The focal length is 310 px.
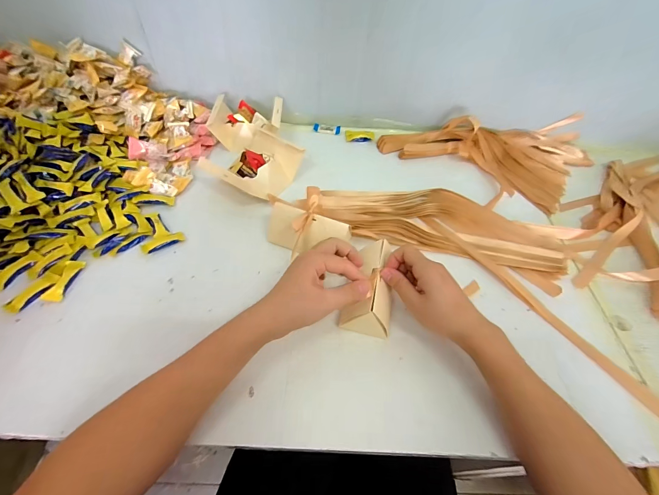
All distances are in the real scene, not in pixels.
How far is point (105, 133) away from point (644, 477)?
1221mm

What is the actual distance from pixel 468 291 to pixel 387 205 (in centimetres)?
21.7

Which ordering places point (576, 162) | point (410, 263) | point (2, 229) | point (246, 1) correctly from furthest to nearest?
point (576, 162) → point (246, 1) → point (2, 229) → point (410, 263)

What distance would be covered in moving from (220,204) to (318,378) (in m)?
0.368

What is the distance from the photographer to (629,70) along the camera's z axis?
0.911 m

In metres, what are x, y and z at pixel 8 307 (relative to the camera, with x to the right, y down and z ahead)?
(-0.437, 0.081, 0.420)

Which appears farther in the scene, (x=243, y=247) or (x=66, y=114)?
(x=66, y=114)

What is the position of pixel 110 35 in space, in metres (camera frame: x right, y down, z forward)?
(-0.460, -0.444, 0.649)

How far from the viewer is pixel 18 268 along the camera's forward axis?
456 mm

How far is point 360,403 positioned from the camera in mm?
398

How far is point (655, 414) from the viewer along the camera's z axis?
0.401 meters

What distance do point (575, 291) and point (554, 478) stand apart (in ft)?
1.016

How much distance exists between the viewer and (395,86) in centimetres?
71.6

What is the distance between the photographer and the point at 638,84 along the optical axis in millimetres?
919

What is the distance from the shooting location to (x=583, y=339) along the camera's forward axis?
0.461 m

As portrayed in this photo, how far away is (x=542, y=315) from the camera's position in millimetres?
480

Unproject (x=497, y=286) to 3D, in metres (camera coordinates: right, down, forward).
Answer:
(0.274, 0.064, 0.501)

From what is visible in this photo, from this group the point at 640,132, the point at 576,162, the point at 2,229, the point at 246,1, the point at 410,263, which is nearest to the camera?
the point at 410,263

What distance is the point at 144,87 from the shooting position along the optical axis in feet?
2.222

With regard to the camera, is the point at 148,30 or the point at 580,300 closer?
the point at 580,300

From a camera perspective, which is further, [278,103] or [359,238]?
[278,103]

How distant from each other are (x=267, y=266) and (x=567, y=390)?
0.453 m

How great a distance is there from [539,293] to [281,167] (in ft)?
1.710
